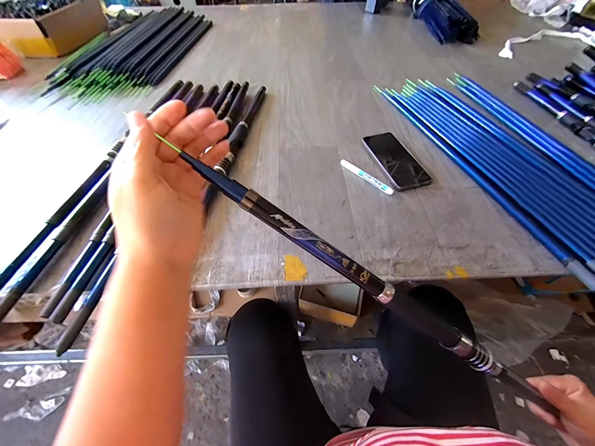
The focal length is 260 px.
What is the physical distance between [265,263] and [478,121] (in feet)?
1.93

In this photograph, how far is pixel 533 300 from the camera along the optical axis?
987 millimetres

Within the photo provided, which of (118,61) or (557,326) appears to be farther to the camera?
(557,326)

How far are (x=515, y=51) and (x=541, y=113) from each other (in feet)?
1.42

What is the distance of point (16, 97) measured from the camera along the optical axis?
706 mm

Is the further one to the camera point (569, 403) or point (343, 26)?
point (343, 26)

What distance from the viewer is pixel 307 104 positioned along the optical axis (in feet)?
2.19

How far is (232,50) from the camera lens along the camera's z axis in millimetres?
893

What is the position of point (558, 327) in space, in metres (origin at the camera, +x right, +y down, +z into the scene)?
(0.836, 0.336, 0.820)

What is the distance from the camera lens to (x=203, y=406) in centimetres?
91.1

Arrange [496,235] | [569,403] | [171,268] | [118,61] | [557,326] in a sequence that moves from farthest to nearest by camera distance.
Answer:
[557,326]
[118,61]
[496,235]
[569,403]
[171,268]

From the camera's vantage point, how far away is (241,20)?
1109 mm

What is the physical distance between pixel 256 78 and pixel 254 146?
340 mm

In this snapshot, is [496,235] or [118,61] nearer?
[496,235]

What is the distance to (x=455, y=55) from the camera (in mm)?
863

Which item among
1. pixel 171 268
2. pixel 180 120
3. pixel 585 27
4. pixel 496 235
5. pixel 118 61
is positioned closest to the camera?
pixel 171 268

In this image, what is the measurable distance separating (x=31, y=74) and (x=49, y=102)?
271mm

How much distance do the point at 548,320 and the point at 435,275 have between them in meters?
0.81

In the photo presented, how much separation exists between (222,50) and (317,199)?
770 mm

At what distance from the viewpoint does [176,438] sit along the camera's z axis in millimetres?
222

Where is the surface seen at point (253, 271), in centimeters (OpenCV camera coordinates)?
(-6.5, 7.1, 37.5)

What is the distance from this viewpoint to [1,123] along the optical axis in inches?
25.02

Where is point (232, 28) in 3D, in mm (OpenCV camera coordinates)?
(-264, -797, 1046)
